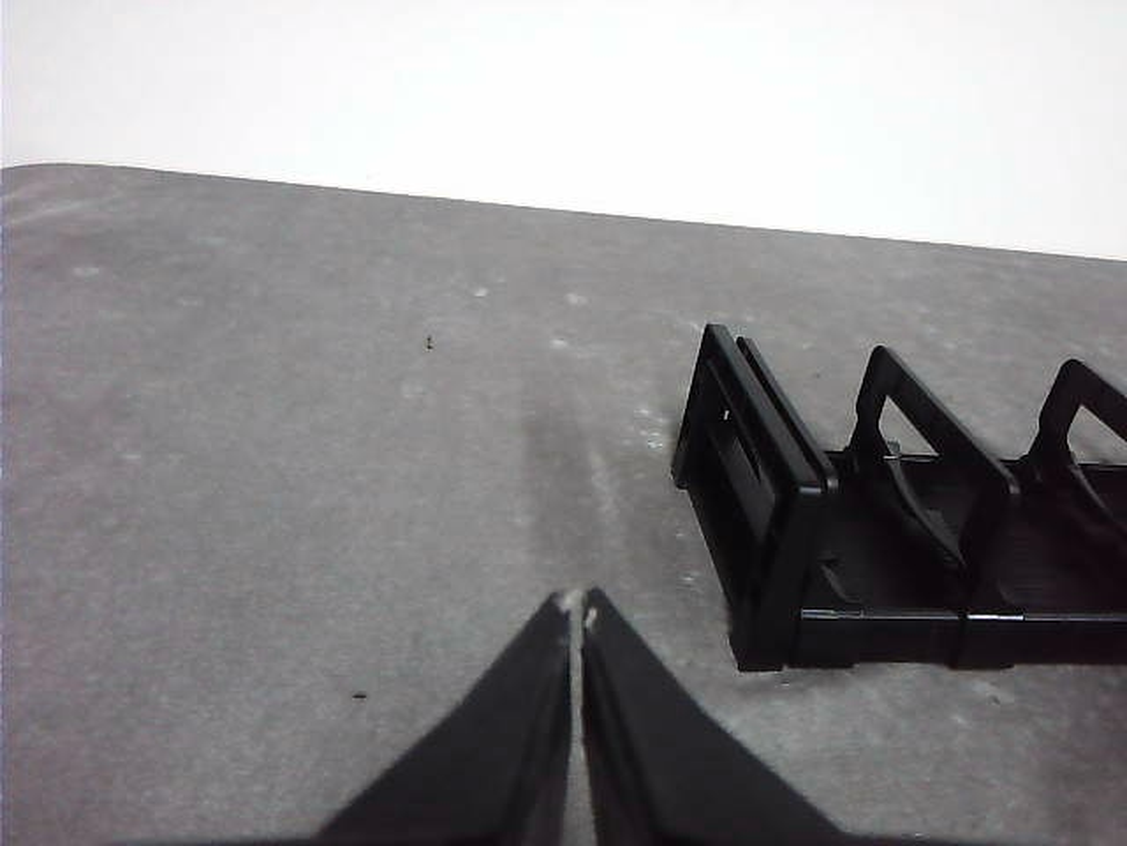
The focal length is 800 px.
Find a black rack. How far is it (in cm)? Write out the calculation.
Location: (960, 556)
Edge pixels: (899, 358), (899, 660)
Apparent size = 660 - 358 = 302 px
Actual size ≈ 12.0 cm
Depth = focal length * actual size / apparent size = 800 * 12.0 / 302 = 31.8 cm
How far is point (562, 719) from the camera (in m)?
0.106
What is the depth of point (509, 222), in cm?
67.4
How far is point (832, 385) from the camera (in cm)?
48.1
